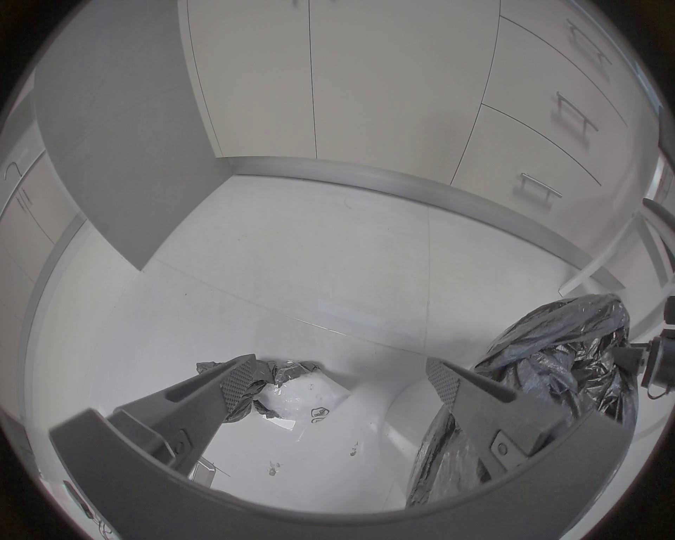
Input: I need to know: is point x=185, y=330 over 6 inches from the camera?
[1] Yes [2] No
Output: 1
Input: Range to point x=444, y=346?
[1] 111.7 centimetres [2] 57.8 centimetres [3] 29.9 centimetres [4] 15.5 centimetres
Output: 3
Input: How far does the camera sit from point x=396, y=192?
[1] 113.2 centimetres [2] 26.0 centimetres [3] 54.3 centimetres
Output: 3
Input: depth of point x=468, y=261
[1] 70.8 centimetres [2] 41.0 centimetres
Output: 2
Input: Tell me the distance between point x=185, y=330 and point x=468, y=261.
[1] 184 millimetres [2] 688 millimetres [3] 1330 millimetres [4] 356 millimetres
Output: 2
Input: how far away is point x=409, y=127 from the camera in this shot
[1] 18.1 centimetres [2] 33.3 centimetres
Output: 2
